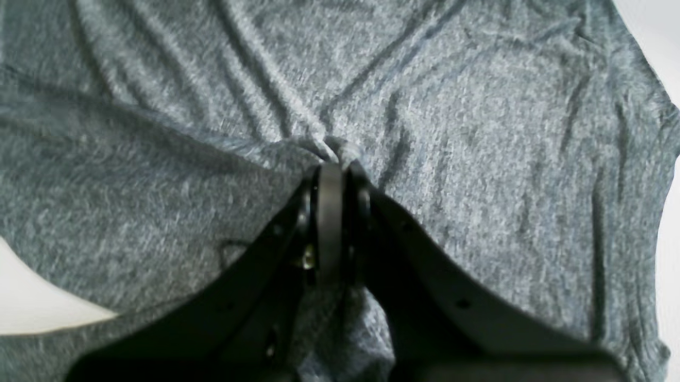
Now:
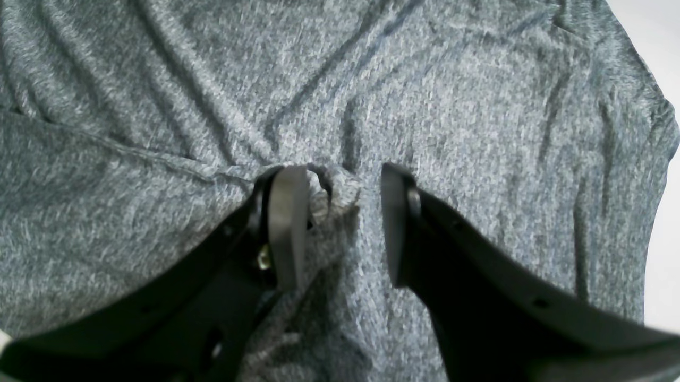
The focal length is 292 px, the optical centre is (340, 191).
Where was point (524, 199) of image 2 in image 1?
[546, 183]
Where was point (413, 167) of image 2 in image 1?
[448, 151]
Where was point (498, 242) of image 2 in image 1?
[521, 220]
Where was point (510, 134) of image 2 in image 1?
[534, 127]
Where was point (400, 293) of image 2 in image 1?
hidden
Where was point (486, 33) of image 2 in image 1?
[516, 39]
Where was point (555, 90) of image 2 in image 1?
[577, 91]
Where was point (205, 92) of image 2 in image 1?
[272, 80]
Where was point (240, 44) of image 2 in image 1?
[301, 42]
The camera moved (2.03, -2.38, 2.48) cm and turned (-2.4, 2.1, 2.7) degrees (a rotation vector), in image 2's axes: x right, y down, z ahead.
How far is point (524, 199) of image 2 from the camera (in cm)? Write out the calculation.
Match in image 1: (546, 183)
Lens distortion: small
With the camera's turn undone = (546, 183) rotated by (2.4, -2.1, -2.7) degrees = (530, 162)
Parallax in y = 162 − 199 = -37 px
Pixels from centre = 162 − 191 = -29 px
Depth = (focal length × move down − pixels from centre × move ahead) ÷ parallax = (292 × (-2.38) − (-29) × 2.48) ÷ (-37) = (-694.96 − (-71.92)) ÷ (-37) = -623.04 ÷ (-37) = 16.8 cm
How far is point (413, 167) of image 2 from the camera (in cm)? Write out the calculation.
Match in image 1: (448, 151)
Lens distortion: small
With the camera's turn undone = (448, 151) rotated by (2.4, -2.1, -2.7) degrees = (434, 134)
Parallax in y = 134 − 167 = -33 px
Pixels from centre = 134 − 191 = -57 px
Depth = (focal length × move down − pixels from centre × move ahead) ÷ parallax = (292 × (-2.38) − (-57) × 2.48) ÷ (-33) = (-694.96 − (-141.36)) ÷ (-33) = -553.6 ÷ (-33) = 16.8 cm
